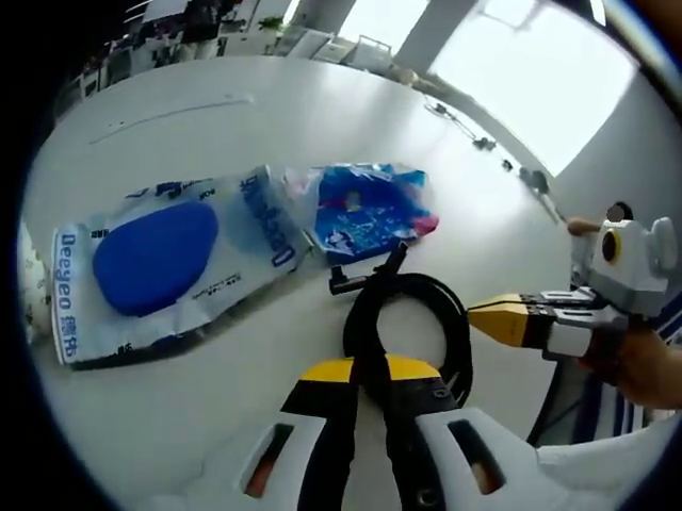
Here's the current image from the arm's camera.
[INFO] nearer of the surface at (178, 335) and the smaller blue-and-pink packet located at (368, 218): the surface at (178, 335)
[INFO] nearer of the surface at (204, 369) and the white table located at (213, 128): the surface at (204, 369)
[INFO] nearer of the surface at (249, 192) and the surface at (418, 155): the surface at (249, 192)
[INFO] nearer of the surface at (232, 153) and the surface at (275, 204): the surface at (275, 204)
[INFO] viewer distance to the surface at (389, 191): 20.8 cm
